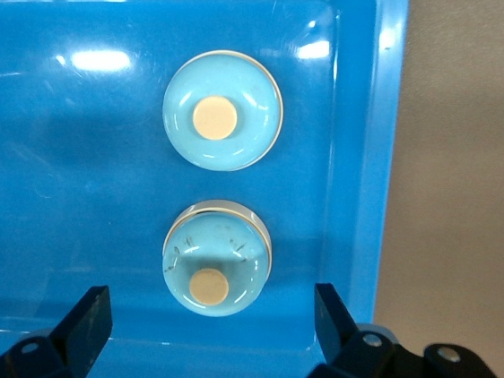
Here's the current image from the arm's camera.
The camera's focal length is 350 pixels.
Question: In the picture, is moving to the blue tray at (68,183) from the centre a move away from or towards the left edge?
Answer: towards

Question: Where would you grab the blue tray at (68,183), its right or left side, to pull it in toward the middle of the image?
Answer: right

